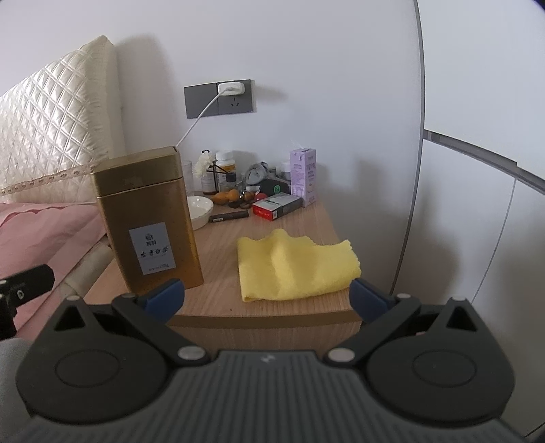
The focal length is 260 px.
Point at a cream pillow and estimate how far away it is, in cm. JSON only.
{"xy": [61, 117], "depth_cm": 45.9}
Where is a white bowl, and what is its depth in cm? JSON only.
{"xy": [196, 203], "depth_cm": 55.2}
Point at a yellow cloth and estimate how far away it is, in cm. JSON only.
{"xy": [279, 266], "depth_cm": 34.9}
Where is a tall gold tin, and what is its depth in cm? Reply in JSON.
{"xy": [140, 189], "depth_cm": 26.2}
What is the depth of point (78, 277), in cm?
43.4
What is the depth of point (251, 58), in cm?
54.6
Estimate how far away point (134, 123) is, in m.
0.61
